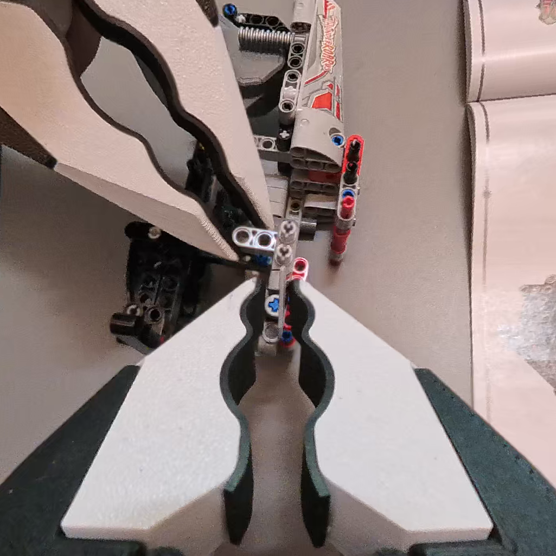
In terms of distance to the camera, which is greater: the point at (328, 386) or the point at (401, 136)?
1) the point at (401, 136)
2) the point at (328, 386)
1
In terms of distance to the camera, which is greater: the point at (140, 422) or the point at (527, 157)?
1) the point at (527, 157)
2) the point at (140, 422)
1
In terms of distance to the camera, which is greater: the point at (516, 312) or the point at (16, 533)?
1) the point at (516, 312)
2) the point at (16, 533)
1
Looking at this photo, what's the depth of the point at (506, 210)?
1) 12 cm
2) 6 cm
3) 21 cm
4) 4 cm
3
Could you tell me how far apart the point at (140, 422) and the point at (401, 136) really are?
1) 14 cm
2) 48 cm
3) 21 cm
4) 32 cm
3
